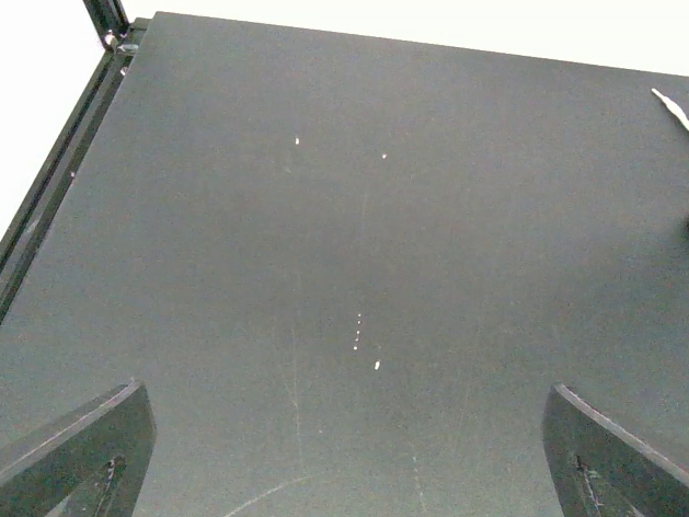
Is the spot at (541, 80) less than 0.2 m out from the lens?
no
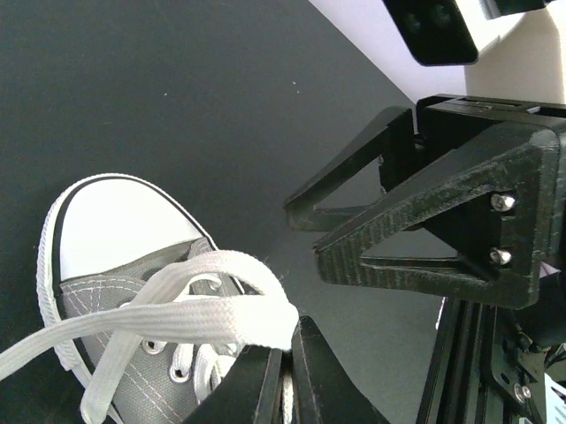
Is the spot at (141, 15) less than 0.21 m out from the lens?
no
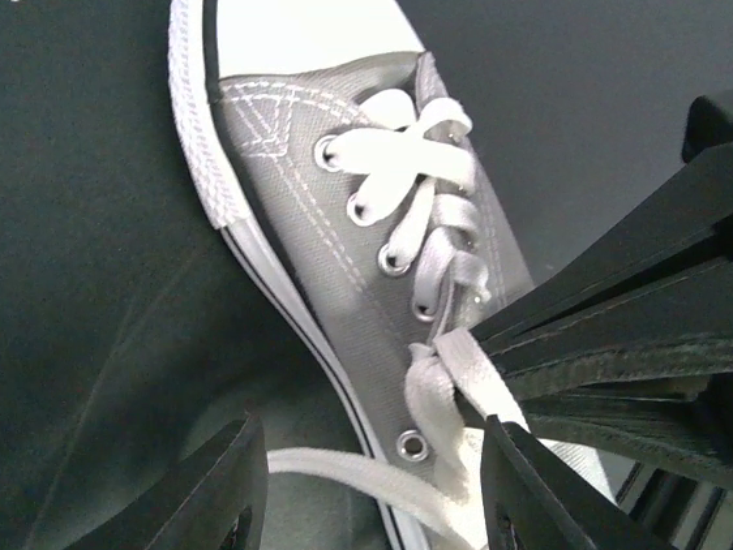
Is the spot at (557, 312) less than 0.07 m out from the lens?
no
